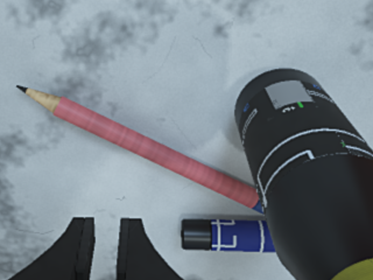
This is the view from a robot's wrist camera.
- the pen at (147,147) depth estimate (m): 0.22
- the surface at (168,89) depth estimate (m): 0.21
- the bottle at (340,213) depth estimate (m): 0.13
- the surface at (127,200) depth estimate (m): 0.25
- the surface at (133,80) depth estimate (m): 0.21
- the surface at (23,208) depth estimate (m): 0.24
